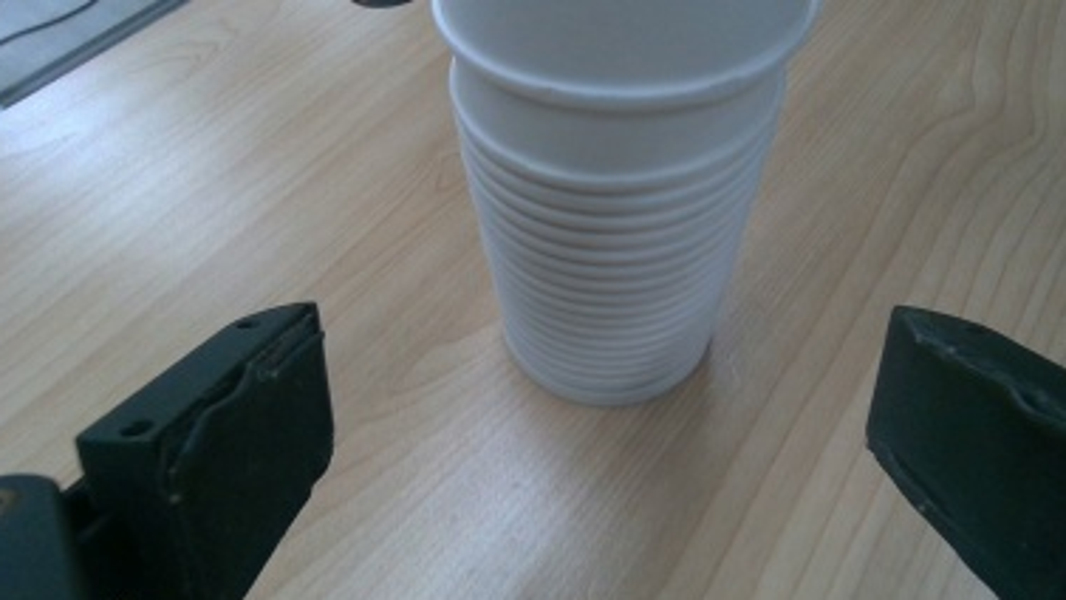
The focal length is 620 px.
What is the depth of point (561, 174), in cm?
11.7
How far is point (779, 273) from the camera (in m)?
0.22
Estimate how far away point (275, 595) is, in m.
0.17
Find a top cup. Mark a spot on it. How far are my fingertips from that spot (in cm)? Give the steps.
Where the fingertips would meet: at (617, 350), depth ~ 11.2 cm
Top cup: at (581, 52), depth ~ 9.8 cm
Ahead = object depth - fingertip depth = 9.8 - 11.2 = -1.4 cm
Right of the fingertips ~ -0.7 cm
Down from the fingertips ~ -4.8 cm
Distance = sqrt(ahead**2 + right**2 + down**2) = sqrt((-1.4)**2 + (-0.7)**2 + (-4.8)**2) = 5.0 cm
